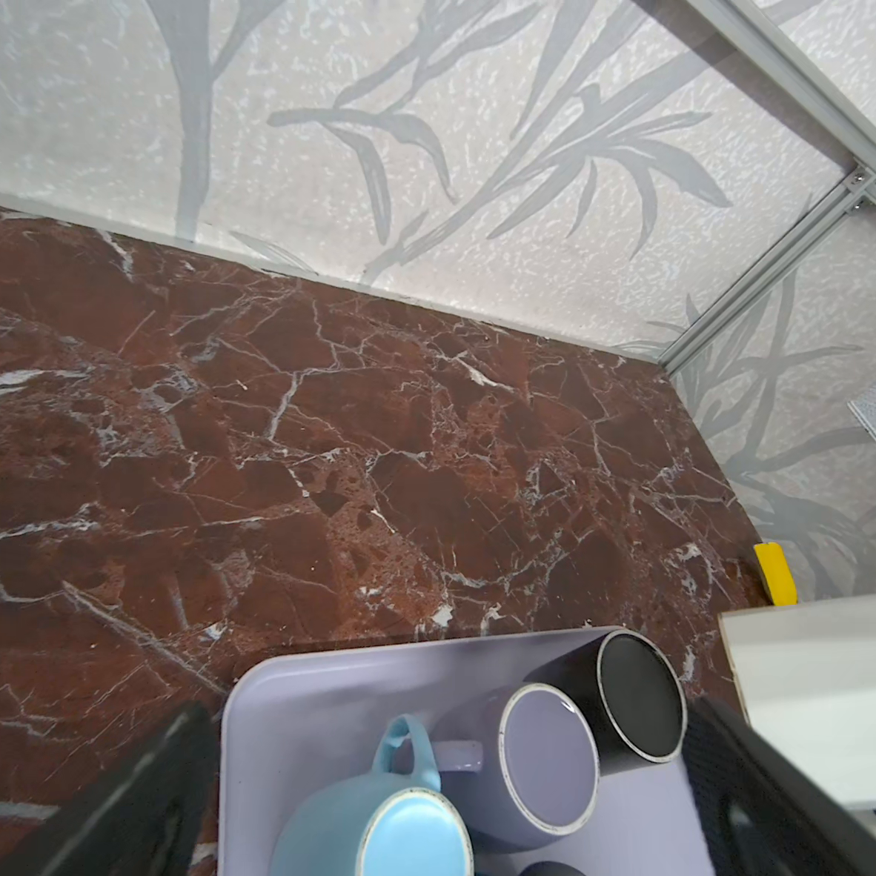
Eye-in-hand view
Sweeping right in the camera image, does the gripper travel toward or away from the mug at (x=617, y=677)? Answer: toward
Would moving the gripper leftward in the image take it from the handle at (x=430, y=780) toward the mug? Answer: no
